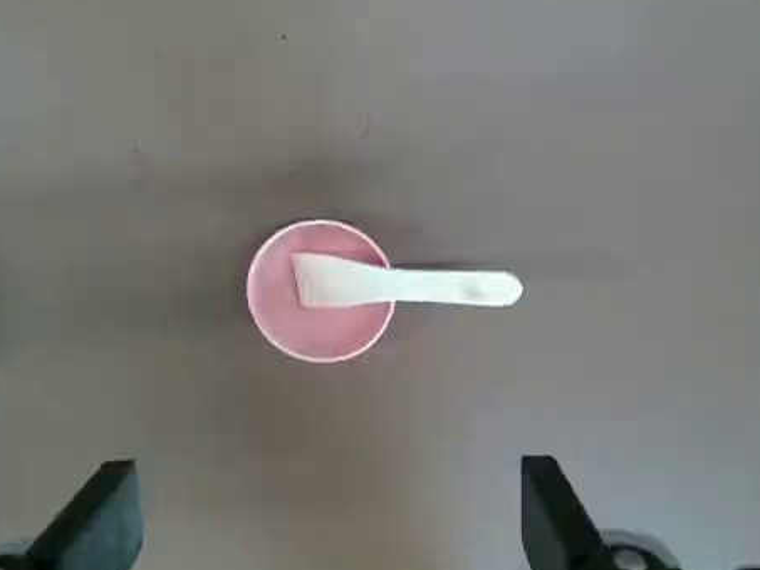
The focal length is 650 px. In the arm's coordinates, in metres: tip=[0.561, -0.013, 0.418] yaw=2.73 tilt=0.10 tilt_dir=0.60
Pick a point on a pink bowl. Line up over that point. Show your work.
Pink bowl: pixel (321, 331)
Where the gripper would land: (388, 202)
Offset right in the picture ≈ -0.057 m
Offset up in the picture ≈ -0.106 m
Picture right, in the arm's axes = (cos(yaw), sin(yaw)) = (cos(2.73), sin(2.73)) = (-0.916, 0.400)
Picture up, in the arm's axes = (-sin(yaw), cos(yaw)) = (-0.400, -0.916)
Move = offset right × picture right + offset up × picture up = -0.057 × (-0.916, 0.400) + (-0.106) × (-0.400, -0.916) = (0.095, 0.074) m
Goal = tip + move = (0.561, -0.013) + (0.095, 0.074) = (0.656, 0.061) m
Length of the move = √(0.095² + 0.074²) = 0.120 m
Already lined up (within 0.02 m)? 0.120 ≥ 0.02, so no
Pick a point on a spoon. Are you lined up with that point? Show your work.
Spoon: pixel (410, 284)
Where the gripper would land: (388, 202)
Offset right in the picture ≈ 0.019 m
Offset up in the picture ≈ -0.053 m
Picture right, in the arm's axes = (cos(yaw), sin(yaw)) = (cos(2.73), sin(2.73)) = (-0.916, 0.400)
Picture up, in the arm's axes = (-sin(yaw), cos(yaw)) = (-0.400, -0.916)
Move = offset right × picture right + offset up × picture up = 0.019 × (-0.916, 0.400) + (-0.053) × (-0.400, -0.916) = (0.004, 0.056) m
Goal = tip + move = (0.561, -0.013) + (0.004, 0.056) = (0.565, 0.043) m
Length of the move = √(0.004² + 0.056²) = 0.056 m
Lined up (within 0.02 m)? 0.056 ≥ 0.02, so no
